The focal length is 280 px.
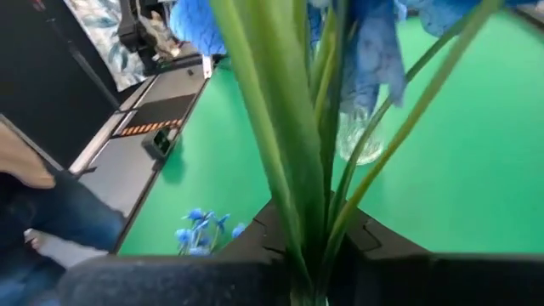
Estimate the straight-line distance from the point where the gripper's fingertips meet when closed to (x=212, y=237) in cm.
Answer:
31.8

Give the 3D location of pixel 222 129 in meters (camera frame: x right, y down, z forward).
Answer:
(-0.104, -0.048, 0.598)

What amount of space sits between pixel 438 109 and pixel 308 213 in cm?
48.6

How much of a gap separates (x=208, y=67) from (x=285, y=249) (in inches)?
31.96

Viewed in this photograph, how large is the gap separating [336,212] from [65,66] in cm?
293.2

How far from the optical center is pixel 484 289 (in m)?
0.034

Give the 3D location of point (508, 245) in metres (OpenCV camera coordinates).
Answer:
(0.259, 0.102, 0.296)

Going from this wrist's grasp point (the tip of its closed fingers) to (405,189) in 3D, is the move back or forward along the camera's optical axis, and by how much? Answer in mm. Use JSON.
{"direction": "forward", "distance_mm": 271}

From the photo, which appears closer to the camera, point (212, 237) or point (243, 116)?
point (212, 237)

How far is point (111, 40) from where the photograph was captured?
2826 mm

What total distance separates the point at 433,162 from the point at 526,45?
13.10 inches

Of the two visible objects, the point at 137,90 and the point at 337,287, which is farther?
the point at 137,90

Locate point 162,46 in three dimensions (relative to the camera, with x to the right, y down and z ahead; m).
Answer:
(-0.357, -0.350, 0.911)

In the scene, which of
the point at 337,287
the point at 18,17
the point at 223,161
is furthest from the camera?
the point at 18,17

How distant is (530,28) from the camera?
21.09 inches

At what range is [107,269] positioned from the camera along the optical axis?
0.034 metres

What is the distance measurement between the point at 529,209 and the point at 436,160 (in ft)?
0.380

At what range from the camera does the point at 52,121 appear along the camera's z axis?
2.163m

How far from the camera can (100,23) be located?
270.2 cm

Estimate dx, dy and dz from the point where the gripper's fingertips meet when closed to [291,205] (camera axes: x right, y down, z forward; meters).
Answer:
(-0.005, -0.005, -0.038)

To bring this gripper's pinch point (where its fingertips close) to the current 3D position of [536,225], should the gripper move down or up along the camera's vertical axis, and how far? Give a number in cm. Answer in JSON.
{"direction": "down", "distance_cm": 6.4}

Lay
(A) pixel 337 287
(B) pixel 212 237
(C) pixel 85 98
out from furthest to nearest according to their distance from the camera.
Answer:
1. (C) pixel 85 98
2. (B) pixel 212 237
3. (A) pixel 337 287

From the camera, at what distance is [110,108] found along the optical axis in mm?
2790

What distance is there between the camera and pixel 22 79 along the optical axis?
1.966 meters

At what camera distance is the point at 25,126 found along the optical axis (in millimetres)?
1968

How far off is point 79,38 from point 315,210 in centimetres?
313.9

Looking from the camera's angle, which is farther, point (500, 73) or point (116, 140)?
point (116, 140)
